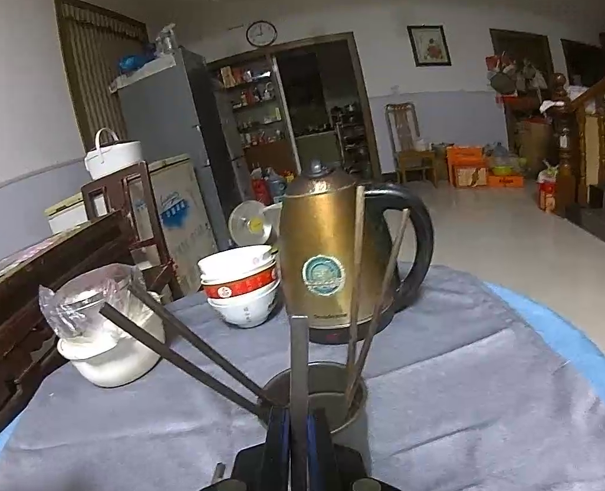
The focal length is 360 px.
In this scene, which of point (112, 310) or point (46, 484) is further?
point (46, 484)

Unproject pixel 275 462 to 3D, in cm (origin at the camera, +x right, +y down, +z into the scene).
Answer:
(-0.7, 5.4, 7.9)

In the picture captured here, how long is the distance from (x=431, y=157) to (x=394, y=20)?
6.152ft

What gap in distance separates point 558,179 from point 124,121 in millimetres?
3664

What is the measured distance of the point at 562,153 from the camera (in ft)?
7.896

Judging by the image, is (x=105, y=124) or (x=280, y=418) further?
(x=105, y=124)

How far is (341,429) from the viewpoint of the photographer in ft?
0.690

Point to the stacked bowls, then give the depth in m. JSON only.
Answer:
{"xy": [241, 289], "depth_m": 0.503}

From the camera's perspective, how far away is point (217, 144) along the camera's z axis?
10.151 ft

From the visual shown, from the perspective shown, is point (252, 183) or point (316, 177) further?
point (252, 183)

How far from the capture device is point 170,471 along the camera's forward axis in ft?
0.977

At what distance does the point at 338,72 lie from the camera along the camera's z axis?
4.448 meters

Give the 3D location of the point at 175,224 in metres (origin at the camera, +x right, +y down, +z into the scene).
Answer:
(-0.766, -0.149, 2.119)

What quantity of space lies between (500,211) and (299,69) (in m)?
3.129

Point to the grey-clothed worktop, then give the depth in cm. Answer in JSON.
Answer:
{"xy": [493, 412], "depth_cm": 29.4}

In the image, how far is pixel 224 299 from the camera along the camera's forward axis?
50.7 cm

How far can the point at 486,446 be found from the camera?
25.8 cm

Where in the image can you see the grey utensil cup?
(345, 418)

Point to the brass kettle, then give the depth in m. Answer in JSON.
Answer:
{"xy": [322, 265], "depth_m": 0.436}

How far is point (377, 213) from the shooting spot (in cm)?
45.5

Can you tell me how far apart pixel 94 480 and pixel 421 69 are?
489.9 centimetres
